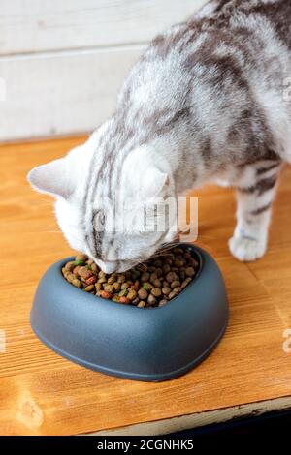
The camera sees the pet food bowl at (132, 324) at a depth of 74.7 cm.
The spot at pixel (207, 324) and the pet food bowl at (132, 324) sit about 7.3 cm from each other.
In camera coordinates, the spot at pixel (217, 16) has a depth of 86.8 cm.
In this image, the depth of the spot at pixel (90, 276) is roughly 79.6 cm.
Along the camera's viewing axis, the spot at pixel (93, 283) is 79.2 cm out.
Relative to the camera, the spot at pixel (207, 324) sits at a depth of 78.0 cm.
A straight line from the spot at pixel (217, 16) to the spot at pixel (90, 276) would be 28.6 cm long.
